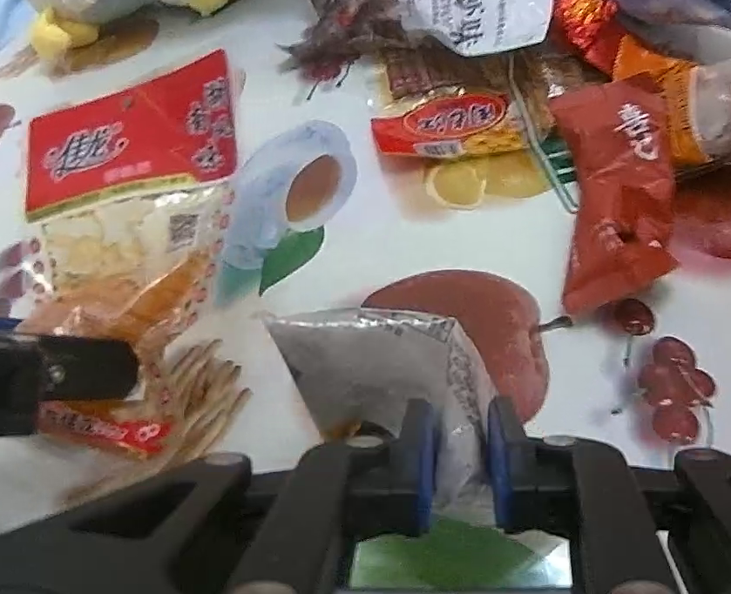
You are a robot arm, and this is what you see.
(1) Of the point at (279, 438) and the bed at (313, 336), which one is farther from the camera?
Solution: This image doesn't seem to have a bed in it.
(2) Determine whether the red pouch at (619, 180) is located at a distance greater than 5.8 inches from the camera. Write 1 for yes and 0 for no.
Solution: 1
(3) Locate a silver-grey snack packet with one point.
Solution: (382, 354)
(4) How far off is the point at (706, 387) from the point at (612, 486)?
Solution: distance from the point at (612, 486) to the point at (706, 387) is roughly 7.2 inches
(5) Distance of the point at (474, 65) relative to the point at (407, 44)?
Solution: Taking depth into account, the point at (407, 44) and the point at (474, 65) are 1.8 inches apart.
